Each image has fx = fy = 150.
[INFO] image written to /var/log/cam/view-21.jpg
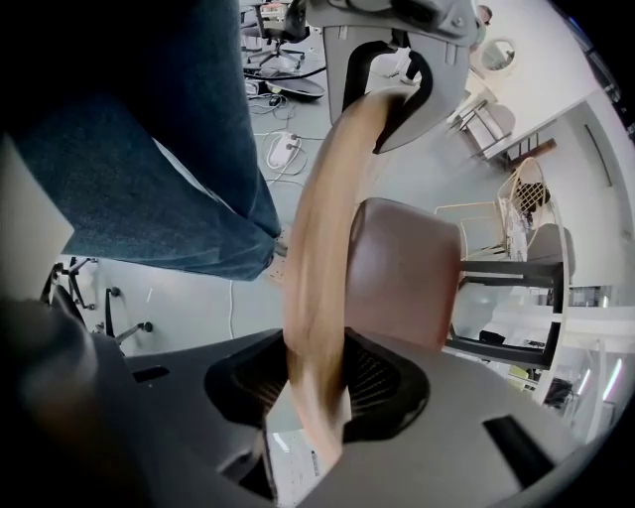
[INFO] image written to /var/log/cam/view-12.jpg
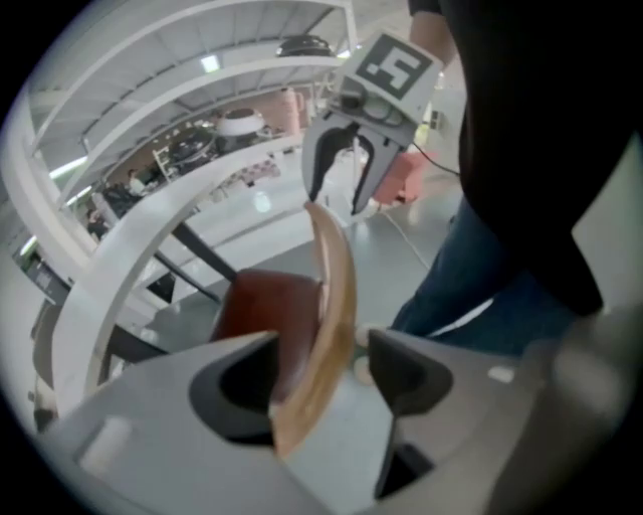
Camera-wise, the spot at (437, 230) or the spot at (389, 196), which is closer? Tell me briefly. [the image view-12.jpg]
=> Closer: the spot at (437, 230)
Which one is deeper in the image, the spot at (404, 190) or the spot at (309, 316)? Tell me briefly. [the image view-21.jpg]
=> Looks like the spot at (404, 190).
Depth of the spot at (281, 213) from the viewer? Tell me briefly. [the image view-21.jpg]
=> It's about 75.8 cm away.
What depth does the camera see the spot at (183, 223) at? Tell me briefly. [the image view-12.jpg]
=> Estimated at 31.4 cm.
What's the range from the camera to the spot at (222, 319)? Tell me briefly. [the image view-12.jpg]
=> Roughly 41.8 cm from the viewpoint.
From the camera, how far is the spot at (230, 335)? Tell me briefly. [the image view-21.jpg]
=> I'd estimate 61.9 cm.
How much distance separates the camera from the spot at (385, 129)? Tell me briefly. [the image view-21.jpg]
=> About 9.3 cm.
